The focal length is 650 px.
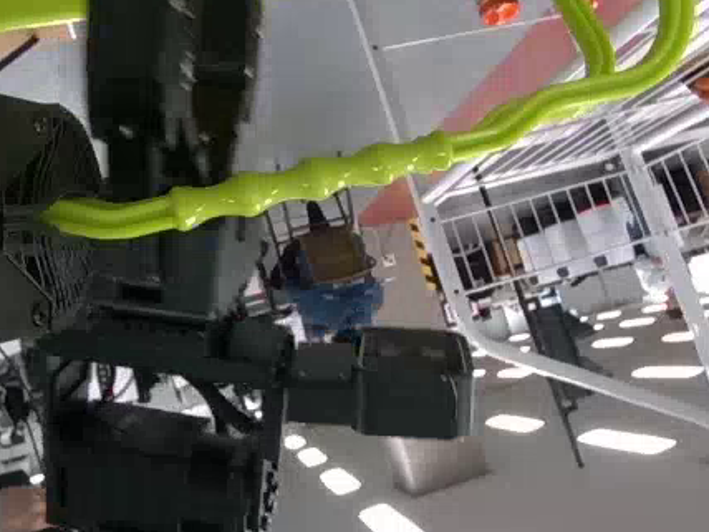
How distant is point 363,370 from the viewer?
266 mm

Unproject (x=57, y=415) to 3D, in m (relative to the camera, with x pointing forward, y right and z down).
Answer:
(0.267, -0.123, 0.062)

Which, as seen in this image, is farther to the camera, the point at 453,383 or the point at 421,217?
the point at 421,217

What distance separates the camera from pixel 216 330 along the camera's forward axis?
0.850ft

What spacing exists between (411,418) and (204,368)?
0.272ft

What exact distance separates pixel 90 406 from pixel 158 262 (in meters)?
0.103

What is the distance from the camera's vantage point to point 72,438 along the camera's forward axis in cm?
27.3

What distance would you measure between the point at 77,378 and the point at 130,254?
77 millimetres

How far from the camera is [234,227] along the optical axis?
225 millimetres

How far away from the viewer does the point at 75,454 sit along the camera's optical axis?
27.1 cm

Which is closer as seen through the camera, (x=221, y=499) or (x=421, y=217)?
(x=221, y=499)

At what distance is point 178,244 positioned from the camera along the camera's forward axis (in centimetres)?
21.4

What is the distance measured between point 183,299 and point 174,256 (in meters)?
0.017

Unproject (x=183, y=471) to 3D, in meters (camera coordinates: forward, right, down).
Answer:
(0.277, -0.072, 0.086)

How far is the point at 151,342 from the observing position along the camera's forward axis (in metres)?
0.254

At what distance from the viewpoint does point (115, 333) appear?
0.840ft

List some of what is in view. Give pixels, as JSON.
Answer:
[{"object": "handle", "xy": [358, 168]}]
